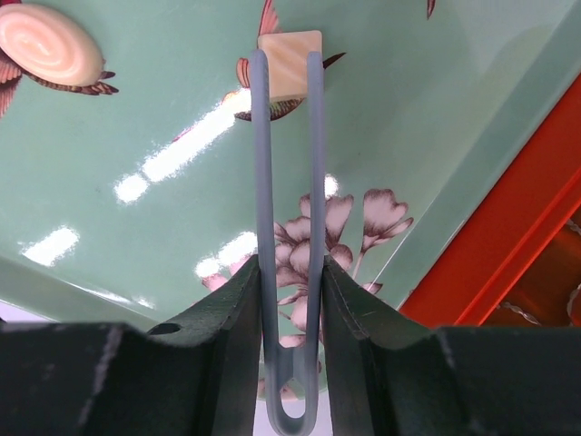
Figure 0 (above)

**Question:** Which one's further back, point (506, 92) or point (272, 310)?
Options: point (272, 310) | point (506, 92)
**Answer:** point (506, 92)

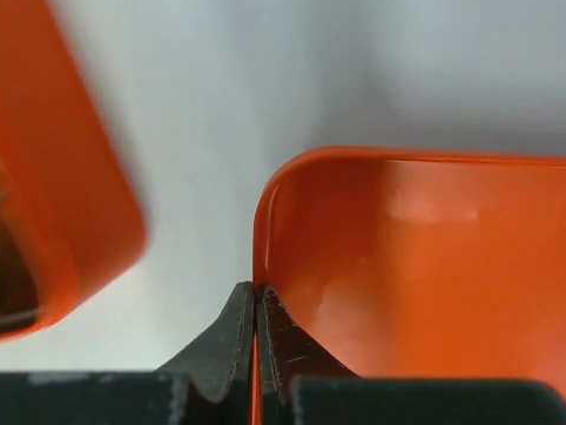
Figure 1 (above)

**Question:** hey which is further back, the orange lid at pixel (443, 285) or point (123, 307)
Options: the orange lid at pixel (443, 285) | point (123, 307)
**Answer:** point (123, 307)

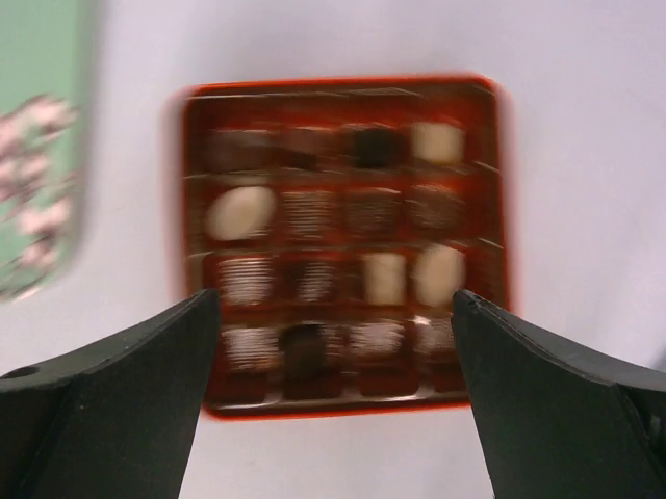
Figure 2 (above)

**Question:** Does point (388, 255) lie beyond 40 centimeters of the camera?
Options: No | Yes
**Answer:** No

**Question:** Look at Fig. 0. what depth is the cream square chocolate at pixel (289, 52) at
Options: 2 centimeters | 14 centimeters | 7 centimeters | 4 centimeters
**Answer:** 14 centimeters

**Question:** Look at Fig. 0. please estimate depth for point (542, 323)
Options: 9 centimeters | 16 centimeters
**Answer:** 16 centimeters

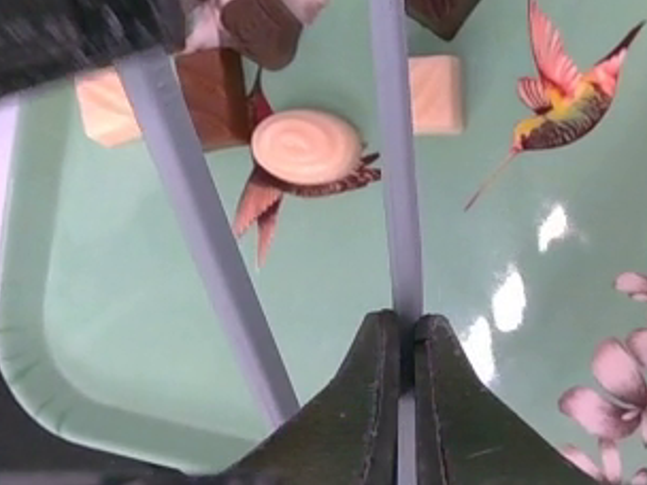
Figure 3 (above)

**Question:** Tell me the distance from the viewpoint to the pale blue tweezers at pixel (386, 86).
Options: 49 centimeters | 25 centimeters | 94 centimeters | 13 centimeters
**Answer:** 13 centimeters

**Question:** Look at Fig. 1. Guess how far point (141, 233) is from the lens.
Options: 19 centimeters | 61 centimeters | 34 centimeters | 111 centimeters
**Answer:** 19 centimeters

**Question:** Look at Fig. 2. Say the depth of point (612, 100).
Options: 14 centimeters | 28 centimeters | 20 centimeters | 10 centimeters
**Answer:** 28 centimeters

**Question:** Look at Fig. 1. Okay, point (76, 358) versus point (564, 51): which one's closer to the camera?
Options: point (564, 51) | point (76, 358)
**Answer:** point (564, 51)

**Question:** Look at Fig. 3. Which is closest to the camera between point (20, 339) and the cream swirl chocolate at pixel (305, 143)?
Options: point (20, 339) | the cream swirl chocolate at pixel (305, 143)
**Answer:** the cream swirl chocolate at pixel (305, 143)

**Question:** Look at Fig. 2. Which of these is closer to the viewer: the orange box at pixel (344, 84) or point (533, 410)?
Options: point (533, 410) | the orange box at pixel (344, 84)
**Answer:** point (533, 410)

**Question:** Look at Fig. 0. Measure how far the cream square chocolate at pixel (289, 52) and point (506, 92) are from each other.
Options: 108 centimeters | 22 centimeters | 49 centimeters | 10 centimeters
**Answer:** 10 centimeters

